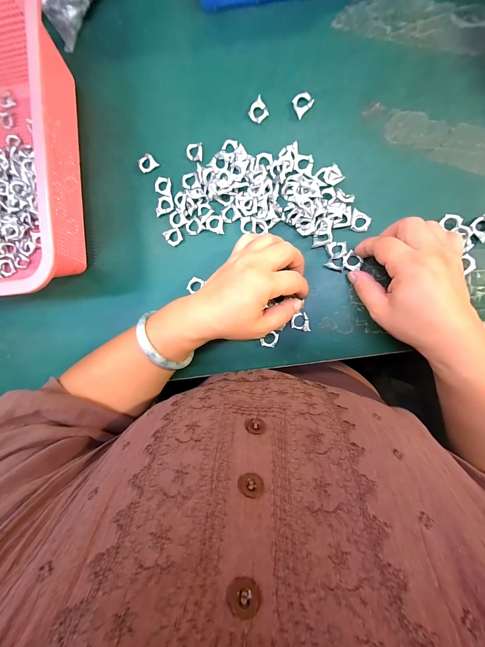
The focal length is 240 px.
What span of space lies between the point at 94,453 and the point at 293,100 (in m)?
0.39

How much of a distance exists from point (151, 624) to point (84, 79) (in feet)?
1.65

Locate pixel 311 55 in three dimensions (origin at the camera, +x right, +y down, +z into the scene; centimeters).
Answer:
(7.3, -28.5, 25.9)

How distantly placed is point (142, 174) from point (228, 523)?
0.35 meters

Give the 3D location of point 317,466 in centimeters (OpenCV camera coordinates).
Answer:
(4.7, 9.0, 15.3)

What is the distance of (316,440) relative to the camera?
16.6 cm

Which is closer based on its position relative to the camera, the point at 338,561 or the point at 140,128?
the point at 338,561

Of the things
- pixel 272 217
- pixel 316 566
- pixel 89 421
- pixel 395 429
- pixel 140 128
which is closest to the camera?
pixel 316 566

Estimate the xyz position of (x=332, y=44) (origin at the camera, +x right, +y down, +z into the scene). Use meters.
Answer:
(0.094, -0.292, 0.255)

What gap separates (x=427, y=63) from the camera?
239 millimetres

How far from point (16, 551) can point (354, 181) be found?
380 millimetres

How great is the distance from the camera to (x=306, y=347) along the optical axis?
272 mm

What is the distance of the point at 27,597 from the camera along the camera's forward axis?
0.356ft

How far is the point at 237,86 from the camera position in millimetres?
271

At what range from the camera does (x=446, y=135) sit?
0.793ft

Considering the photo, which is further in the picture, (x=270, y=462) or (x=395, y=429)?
(x=395, y=429)

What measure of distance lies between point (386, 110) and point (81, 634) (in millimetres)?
435

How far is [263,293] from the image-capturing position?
0.699ft

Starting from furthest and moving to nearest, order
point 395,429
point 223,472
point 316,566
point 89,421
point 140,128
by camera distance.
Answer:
point 140,128, point 89,421, point 395,429, point 223,472, point 316,566

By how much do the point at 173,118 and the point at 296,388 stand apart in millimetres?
334

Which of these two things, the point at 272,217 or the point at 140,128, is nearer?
the point at 272,217

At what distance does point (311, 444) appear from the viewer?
16.4cm

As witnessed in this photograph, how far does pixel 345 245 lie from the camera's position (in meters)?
0.26
